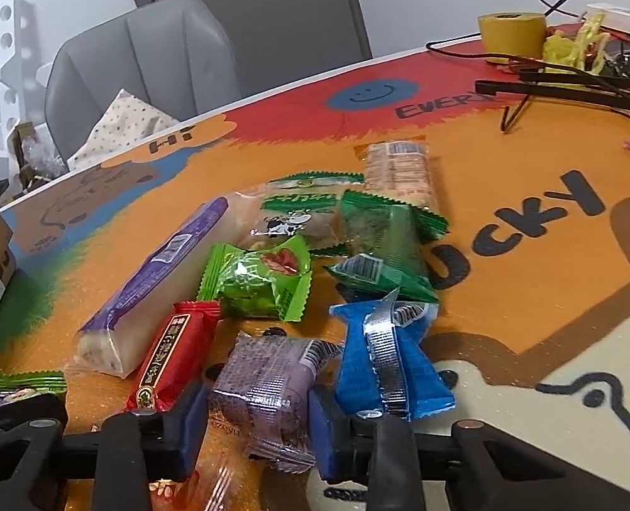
Determine whether the green packet near [257, 284] is positioned at a distance of less than 400mm from the camera.
Answer:
yes
Give me the range from the camera to the spot at pixel [629, 43]. Answer in mm.
Answer:
around 485mm
how far away is the spot at pixel [419, 306] from the camera in this shot
Answer in mm.
Answer:
around 176mm
Give me the range from the camera to the red bar near [175, 356]. Answer in mm.
Answer:
around 189mm
closest to cam between the purple cake near [266, 387] and the spot at pixel [540, 24]?
Answer:
the purple cake near [266, 387]
Compared to the spot at pixel [525, 192], how much farther from the lens is the spot at pixel [134, 189]? Answer in mm.
Answer:
around 145mm
what is distance of the spot at pixel [539, 149] to the camera
Answer in mm.
Answer:
around 298mm
From where this photo was taken, how far away is the blue packet near [392, 362]? Answer in mm.
Answer:
around 138mm
